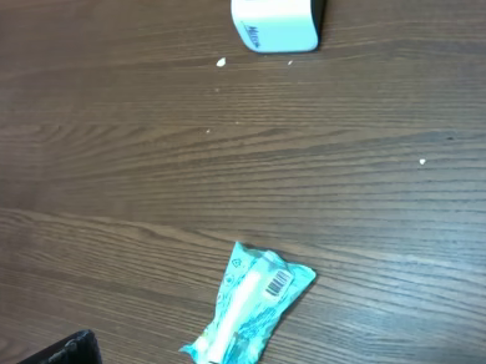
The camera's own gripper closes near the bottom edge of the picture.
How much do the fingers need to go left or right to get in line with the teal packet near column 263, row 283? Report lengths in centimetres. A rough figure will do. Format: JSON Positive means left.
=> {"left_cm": 3}
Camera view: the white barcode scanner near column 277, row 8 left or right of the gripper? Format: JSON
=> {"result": "left"}
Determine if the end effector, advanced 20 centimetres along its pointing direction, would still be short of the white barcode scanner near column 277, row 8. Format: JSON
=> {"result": true}
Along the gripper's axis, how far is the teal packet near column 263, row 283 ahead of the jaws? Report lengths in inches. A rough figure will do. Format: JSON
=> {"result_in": 9}
